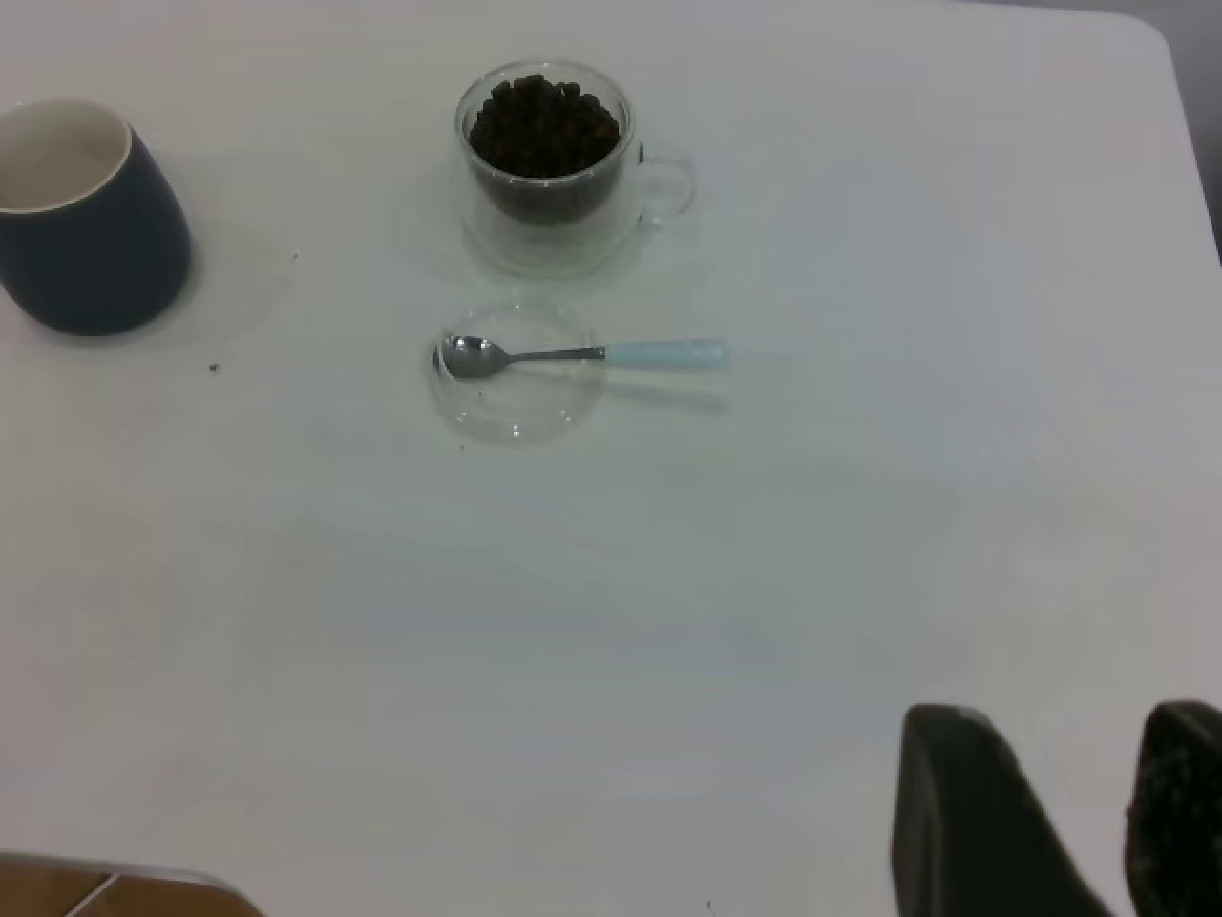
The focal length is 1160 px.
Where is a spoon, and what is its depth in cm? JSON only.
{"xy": [472, 358], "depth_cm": 57.7}
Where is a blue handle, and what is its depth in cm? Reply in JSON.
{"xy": [663, 354], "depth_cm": 58.0}
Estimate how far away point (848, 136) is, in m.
0.657
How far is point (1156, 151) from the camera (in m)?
0.652
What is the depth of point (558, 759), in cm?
47.4
